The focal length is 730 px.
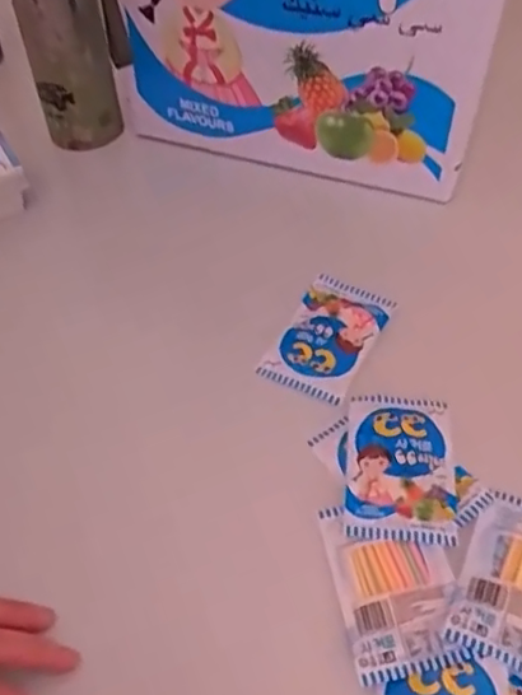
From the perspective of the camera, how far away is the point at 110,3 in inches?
22.38

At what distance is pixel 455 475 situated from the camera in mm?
448

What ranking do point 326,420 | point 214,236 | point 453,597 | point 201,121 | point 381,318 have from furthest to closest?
1. point 214,236
2. point 201,121
3. point 381,318
4. point 326,420
5. point 453,597

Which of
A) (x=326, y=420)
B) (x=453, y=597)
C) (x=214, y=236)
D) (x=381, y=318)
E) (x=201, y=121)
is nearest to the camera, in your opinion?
(x=453, y=597)

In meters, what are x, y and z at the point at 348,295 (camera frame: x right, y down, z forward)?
(0.065, -0.038, 0.541)

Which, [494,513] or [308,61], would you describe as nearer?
[494,513]

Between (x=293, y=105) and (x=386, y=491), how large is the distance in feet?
1.060

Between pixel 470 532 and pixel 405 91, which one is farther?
pixel 405 91

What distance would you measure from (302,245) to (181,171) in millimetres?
132

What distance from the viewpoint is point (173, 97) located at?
623 mm

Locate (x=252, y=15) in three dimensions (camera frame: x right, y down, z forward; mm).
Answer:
(-6, -246, 546)

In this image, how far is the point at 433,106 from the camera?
1.820ft

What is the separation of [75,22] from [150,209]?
0.180 m

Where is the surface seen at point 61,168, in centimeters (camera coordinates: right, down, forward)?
(-18.2, -16.3, 67.3)

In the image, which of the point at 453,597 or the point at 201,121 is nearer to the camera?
the point at 453,597

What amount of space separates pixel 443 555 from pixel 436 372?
0.160 meters

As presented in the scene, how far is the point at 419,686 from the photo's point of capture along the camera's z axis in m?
0.366

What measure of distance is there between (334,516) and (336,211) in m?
0.320

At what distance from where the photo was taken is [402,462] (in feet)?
1.459

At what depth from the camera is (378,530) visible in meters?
0.422

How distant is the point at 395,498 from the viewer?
431mm

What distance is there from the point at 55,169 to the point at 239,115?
184 millimetres

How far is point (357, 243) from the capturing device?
68.0 cm
